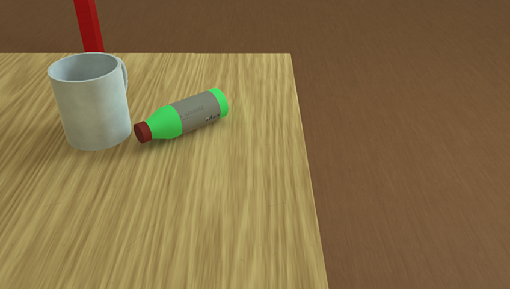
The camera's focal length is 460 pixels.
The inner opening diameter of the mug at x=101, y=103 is 9.0 cm.
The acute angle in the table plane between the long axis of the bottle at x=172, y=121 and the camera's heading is 50 degrees.
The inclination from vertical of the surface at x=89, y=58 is 0 degrees.
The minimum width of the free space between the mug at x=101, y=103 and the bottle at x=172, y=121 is 2.1 cm.
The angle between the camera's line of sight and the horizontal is 35 degrees.
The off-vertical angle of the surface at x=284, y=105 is 90 degrees.
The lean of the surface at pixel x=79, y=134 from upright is 1 degree.
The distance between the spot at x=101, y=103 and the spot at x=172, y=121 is 10.0 cm.
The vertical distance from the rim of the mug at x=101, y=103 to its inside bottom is 10.3 cm.
